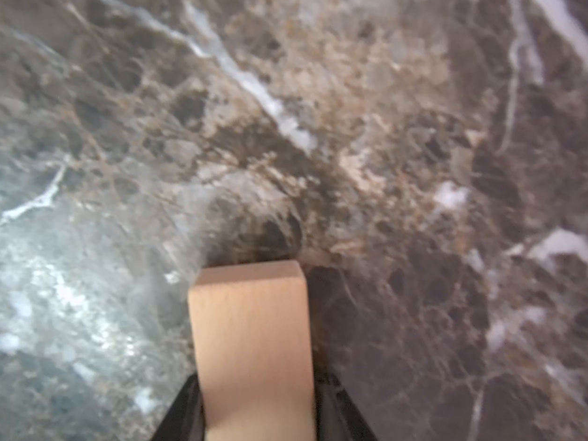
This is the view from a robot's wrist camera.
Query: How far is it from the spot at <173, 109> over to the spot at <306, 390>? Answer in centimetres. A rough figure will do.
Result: 8
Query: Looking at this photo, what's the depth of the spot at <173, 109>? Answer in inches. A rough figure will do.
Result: 3
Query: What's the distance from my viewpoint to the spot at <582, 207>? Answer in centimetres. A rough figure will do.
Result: 10
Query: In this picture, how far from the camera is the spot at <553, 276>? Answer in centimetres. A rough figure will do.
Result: 10
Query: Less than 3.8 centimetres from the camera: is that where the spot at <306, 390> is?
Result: No.
